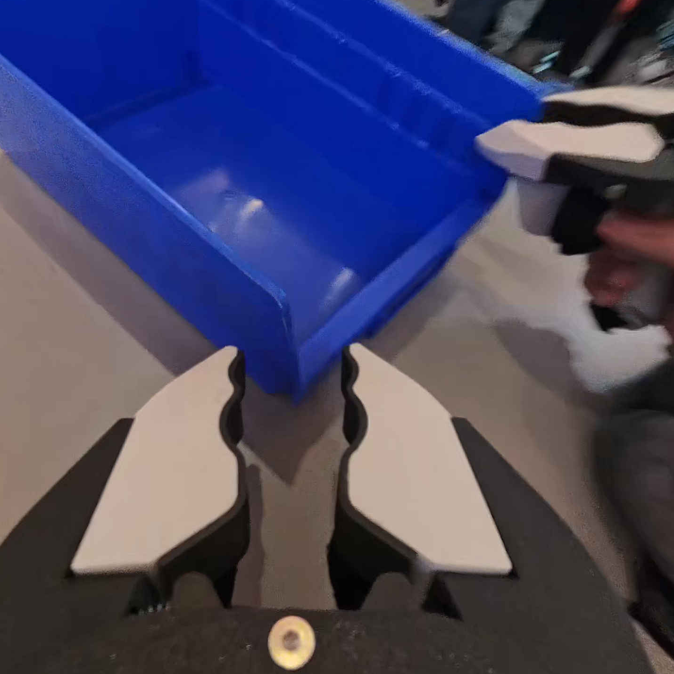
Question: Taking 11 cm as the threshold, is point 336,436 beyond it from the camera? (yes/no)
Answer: yes

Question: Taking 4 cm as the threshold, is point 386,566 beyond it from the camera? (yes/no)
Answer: yes

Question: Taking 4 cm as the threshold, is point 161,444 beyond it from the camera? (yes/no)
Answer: yes

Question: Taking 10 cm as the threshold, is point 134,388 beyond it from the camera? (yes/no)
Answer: yes

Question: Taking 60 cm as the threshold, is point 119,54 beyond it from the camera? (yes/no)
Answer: no

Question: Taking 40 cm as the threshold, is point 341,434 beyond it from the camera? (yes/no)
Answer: no

